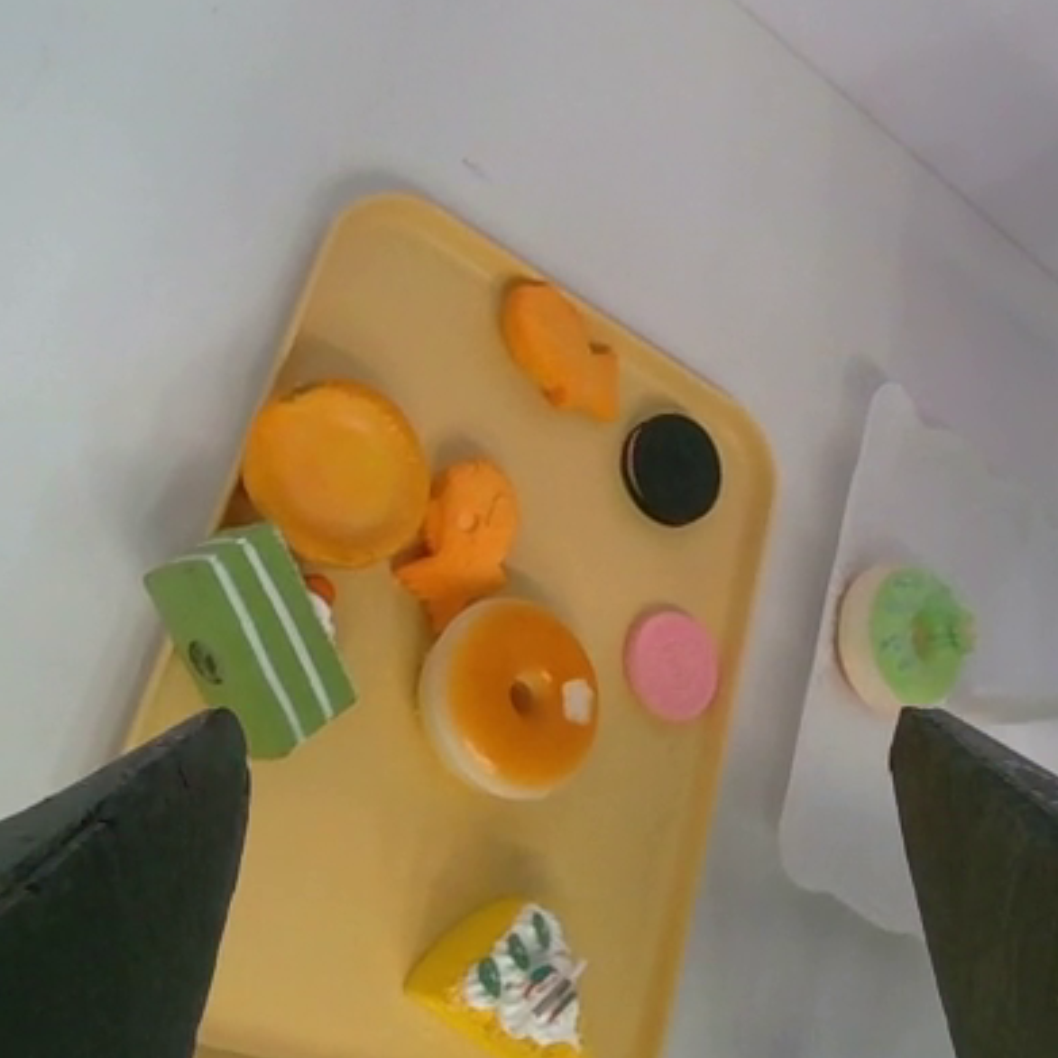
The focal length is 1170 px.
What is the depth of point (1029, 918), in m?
0.106
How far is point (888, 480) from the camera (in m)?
0.575
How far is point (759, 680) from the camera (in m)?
0.508
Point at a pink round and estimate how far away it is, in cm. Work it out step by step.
Position in the image: (667, 648)
Edges: (672, 610), (672, 721)
Span in pixels = 721 - 610 = 111 px
Physical span ≈ 4.5 cm
Distance from the camera = focal length · physical span / span in pixels = 1170 · 4.5 / 111 = 47.4 cm
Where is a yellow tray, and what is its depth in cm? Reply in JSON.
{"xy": [388, 851], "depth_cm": 39.4}
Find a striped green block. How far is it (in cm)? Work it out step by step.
Position in the image: (261, 661)
Edges: (204, 545), (302, 741)
Span in pixels = √((302 - 204)² + (741 - 545)²) = 219 px
Physical span ≈ 6.6 cm
Distance from the camera = focal length · physical span / span in pixels = 1170 · 6.6 / 219 = 35.3 cm
